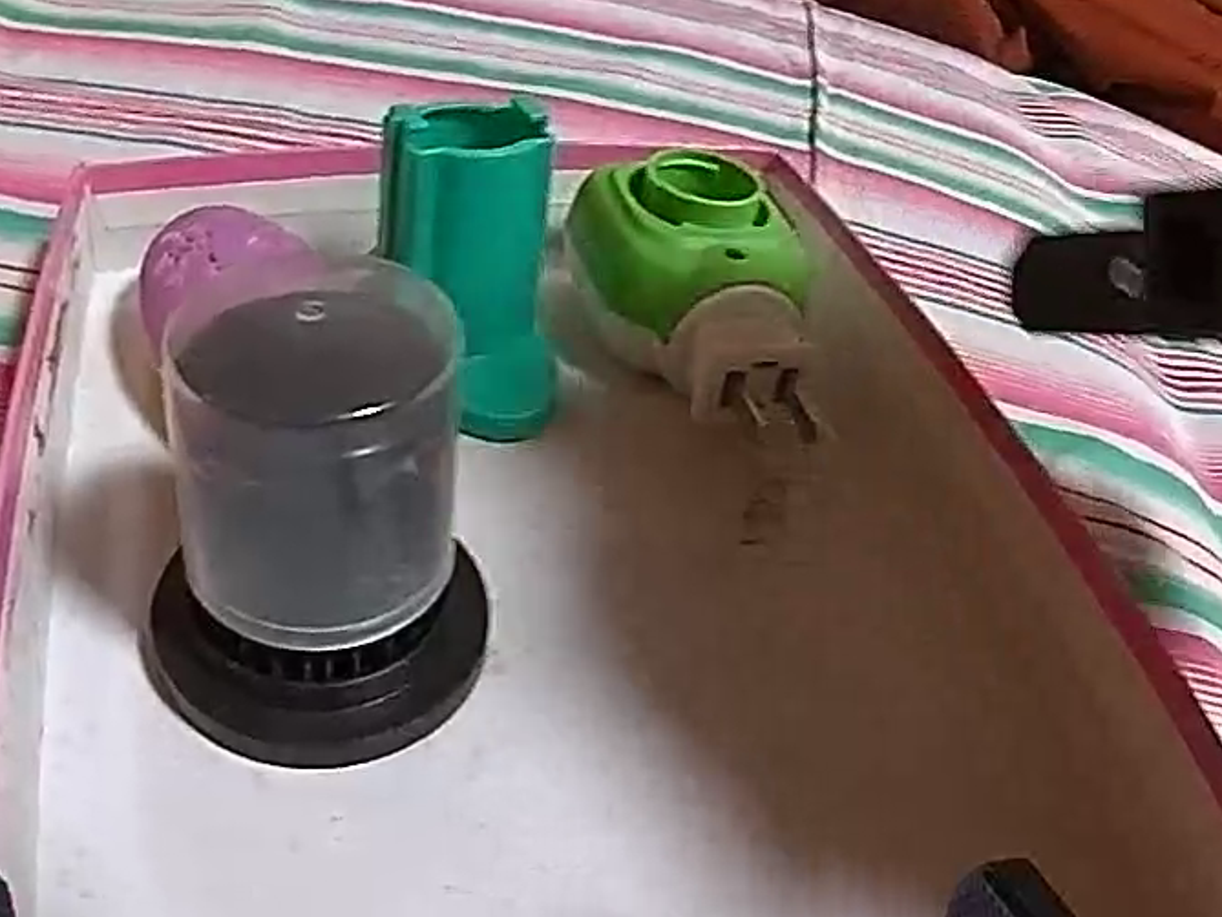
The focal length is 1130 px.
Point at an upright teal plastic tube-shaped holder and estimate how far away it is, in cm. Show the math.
Position in the image: (479, 262)
Edges: (465, 105), (468, 436)
Apparent size = sqrt((468 - 465)^2 + (436 - 105)^2) = 331 px
True size ≈ 7.2 cm
Depth = focal length * true size / apparent size = 1130 * 7.2 / 331 = 24.6 cm
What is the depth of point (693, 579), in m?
0.212
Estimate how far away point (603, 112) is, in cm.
35.4
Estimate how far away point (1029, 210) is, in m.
0.352
